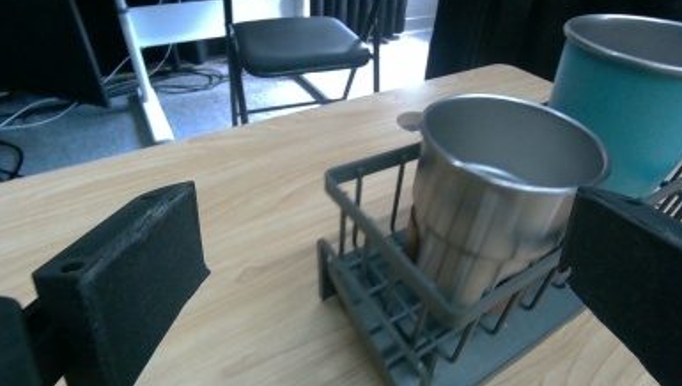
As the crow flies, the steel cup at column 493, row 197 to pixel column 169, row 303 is 11.1 centimeters.
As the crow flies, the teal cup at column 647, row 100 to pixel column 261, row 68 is 96.9 centimeters.
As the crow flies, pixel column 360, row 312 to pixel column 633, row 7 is 135.5 centimeters.
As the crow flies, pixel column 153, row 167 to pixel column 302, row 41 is 88.0 centimeters.
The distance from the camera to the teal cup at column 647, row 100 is 16.6 centimeters.
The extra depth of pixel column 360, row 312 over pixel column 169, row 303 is 12.5 centimeters.
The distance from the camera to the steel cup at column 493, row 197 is 14.0 centimeters.
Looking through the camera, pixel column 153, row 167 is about 35.0 centimeters away.
